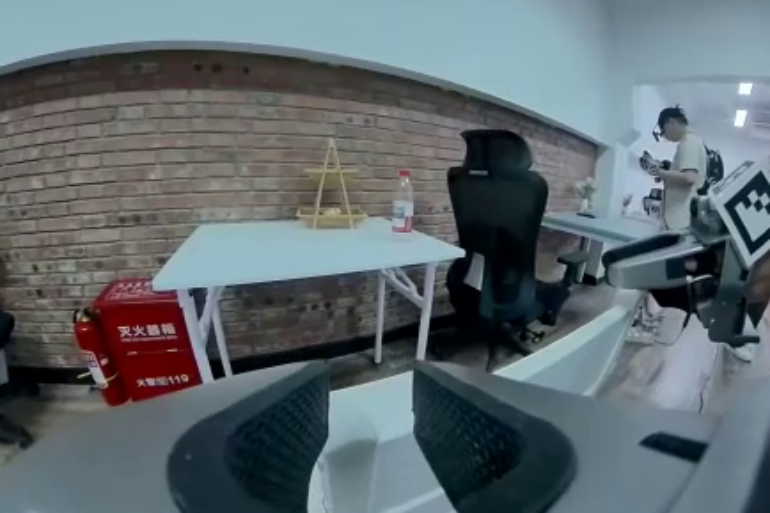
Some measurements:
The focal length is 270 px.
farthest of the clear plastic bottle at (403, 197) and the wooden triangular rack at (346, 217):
wooden triangular rack
